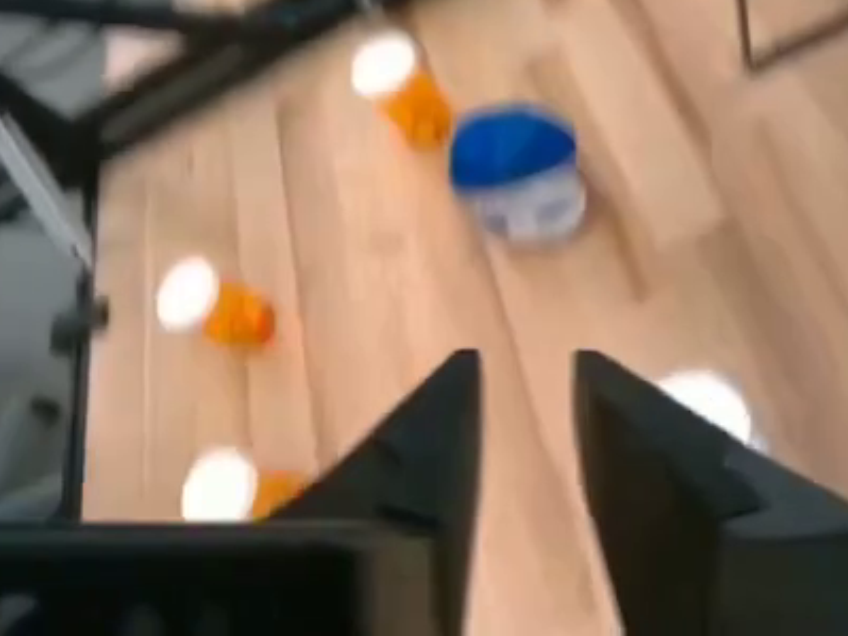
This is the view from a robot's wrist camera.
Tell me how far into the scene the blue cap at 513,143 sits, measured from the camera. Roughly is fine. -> about 13 in
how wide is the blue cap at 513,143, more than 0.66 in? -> yes
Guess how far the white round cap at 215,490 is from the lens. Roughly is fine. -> about 14 in
